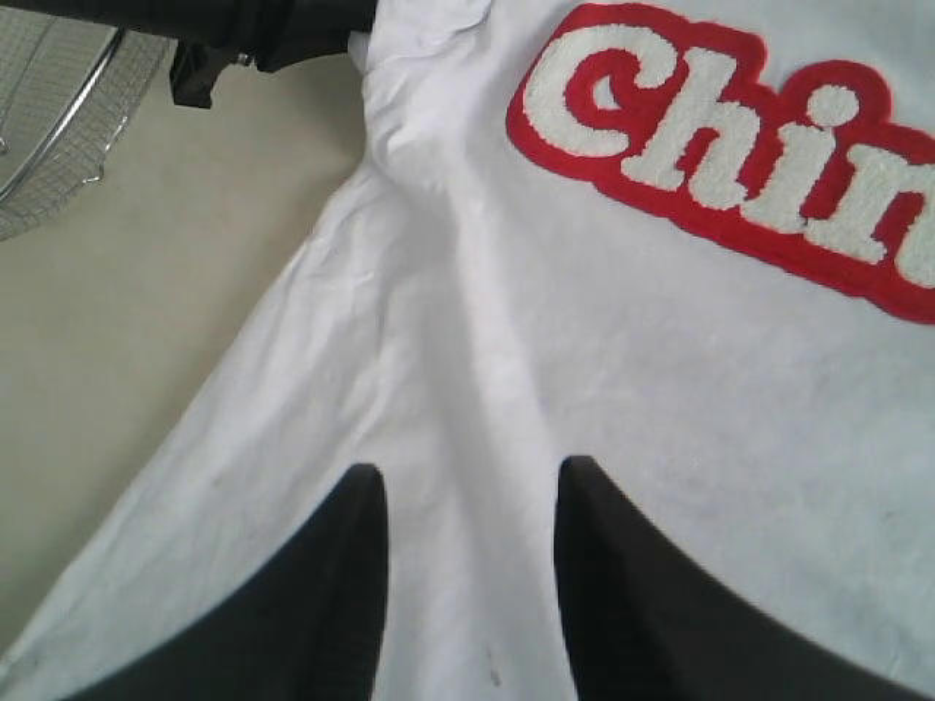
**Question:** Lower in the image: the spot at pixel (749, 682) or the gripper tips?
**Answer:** The spot at pixel (749, 682)

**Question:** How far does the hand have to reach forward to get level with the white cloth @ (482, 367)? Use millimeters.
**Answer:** 175 millimeters

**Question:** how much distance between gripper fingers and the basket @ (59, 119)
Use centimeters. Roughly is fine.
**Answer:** 40 centimeters

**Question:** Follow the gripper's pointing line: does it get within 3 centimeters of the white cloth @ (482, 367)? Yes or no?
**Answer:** No

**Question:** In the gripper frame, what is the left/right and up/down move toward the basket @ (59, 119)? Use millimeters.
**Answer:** 227 millimeters left; 35 millimeters up

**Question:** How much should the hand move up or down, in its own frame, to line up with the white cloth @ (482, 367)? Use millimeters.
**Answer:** 52 millimeters down

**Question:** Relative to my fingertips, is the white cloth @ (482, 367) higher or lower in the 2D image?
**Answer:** Higher

